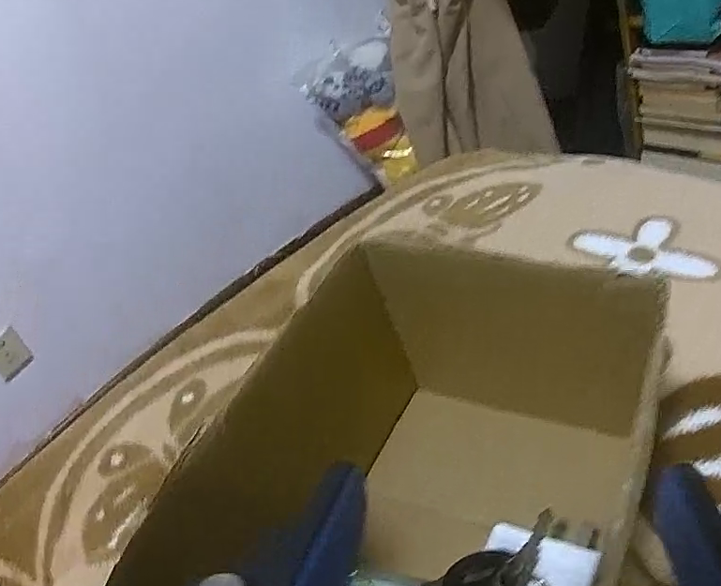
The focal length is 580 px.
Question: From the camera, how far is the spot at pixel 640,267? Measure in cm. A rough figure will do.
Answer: 36 centimeters

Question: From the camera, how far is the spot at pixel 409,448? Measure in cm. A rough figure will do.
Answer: 30 centimeters

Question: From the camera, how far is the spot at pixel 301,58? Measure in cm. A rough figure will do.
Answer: 122 centimeters

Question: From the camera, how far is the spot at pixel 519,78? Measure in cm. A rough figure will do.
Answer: 106 centimeters

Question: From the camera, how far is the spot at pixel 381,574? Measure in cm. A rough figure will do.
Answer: 23 centimeters

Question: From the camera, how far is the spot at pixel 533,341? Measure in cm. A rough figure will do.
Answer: 25 centimeters

